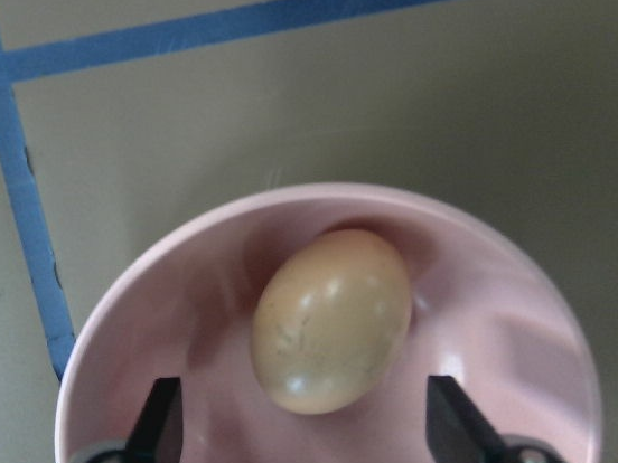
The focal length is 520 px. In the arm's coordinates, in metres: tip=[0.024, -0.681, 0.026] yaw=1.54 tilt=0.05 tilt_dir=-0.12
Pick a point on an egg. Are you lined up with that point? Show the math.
Egg: pixel (333, 321)
Spot straight below the gripper: (302, 398)
Error right in the picture ≈ 0.008 m
Error up in the picture ≈ 0.028 m
Picture right, in the arm's axes = (cos(yaw), sin(yaw)) = (cos(1.54), sin(1.54)) = (0.031, 1.000)
Picture up, in the arm's axes = (-sin(yaw), cos(yaw)) = (-1.000, 0.031)
Move = error right · picture right + error up · picture up = 0.008 · (0.031, 1.000) + 0.028 · (-1.000, 0.031) = (-0.028, 0.009) m
New position = tip + move = (0.024, -0.681) + (-0.028, 0.009) = (-0.004, -0.672) m
Length of the move = √((-0.028)² + 0.009²) = 0.029 m
Lined up (within 0.02 m)? 0.029 ≥ 0.02, so no
